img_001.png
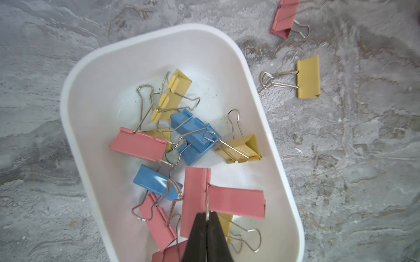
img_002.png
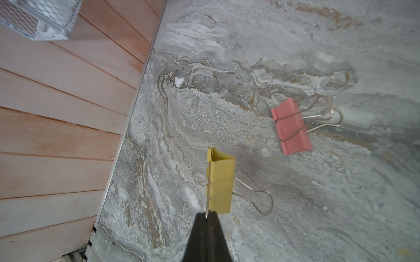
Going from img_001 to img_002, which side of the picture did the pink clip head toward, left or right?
right
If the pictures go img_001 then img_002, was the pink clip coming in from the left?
yes
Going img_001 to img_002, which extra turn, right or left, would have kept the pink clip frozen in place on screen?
right
